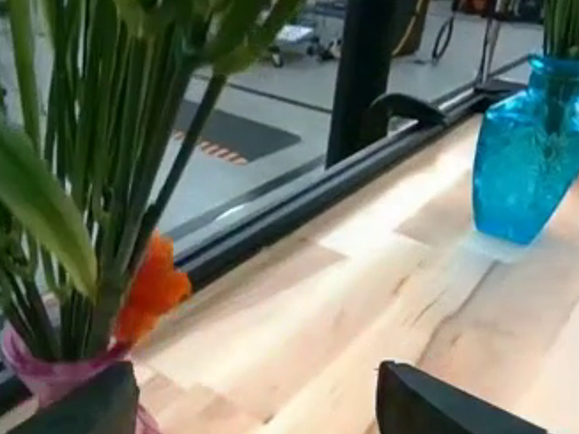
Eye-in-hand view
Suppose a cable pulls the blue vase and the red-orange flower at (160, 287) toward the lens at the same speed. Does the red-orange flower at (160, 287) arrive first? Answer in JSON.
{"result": "yes"}
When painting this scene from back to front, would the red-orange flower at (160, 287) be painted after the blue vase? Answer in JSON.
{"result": "yes"}
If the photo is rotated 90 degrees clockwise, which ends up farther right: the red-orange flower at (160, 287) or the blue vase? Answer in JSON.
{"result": "the blue vase"}
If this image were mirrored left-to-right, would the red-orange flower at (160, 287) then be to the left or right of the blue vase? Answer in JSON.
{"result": "right"}
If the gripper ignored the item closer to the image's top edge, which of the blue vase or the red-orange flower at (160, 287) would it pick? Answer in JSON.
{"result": "the red-orange flower"}
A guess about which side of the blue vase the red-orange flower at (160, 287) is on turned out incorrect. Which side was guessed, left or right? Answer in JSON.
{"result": "right"}
